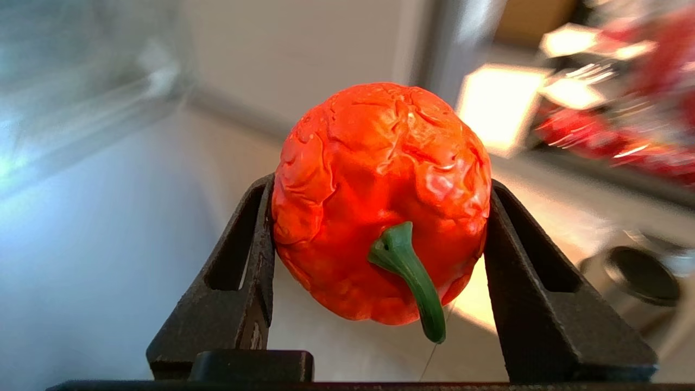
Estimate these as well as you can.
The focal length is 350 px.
- Camera-to-point (452, 68) range? A rough figure will do.
- 35 cm
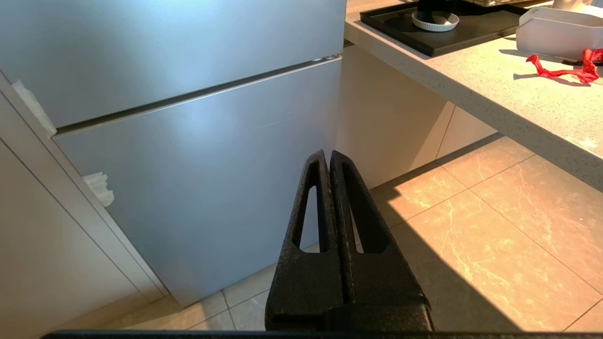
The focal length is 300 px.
- Camera-to-point (533, 320) range? A rough figure will do.
- 103 cm
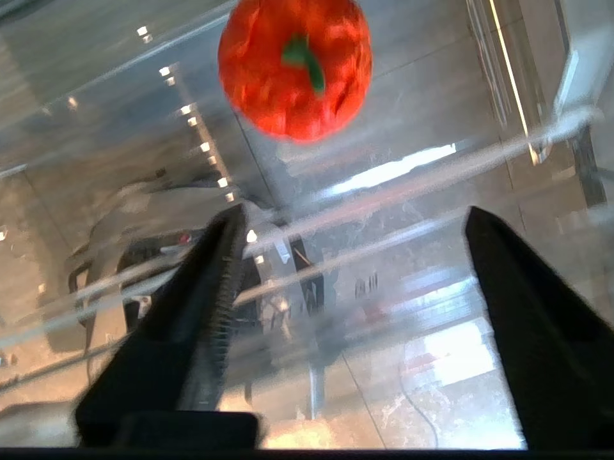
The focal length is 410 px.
- Camera-to-pepper at (295, 69) range? A rough figure will do.
- 17 cm
